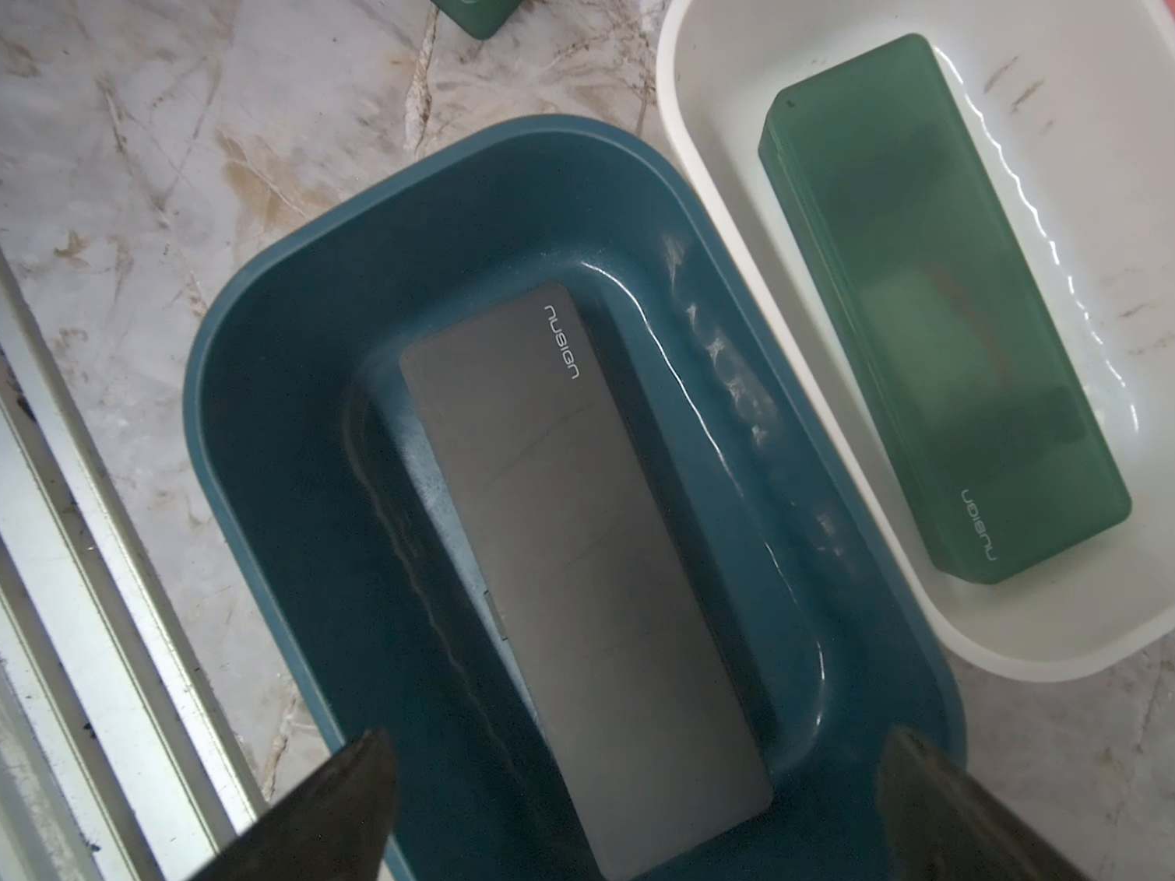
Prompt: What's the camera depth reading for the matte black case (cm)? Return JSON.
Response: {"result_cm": 19.2}

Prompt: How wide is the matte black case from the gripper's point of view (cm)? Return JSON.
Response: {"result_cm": 6.9}

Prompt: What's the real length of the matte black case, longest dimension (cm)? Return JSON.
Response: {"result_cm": 19.6}

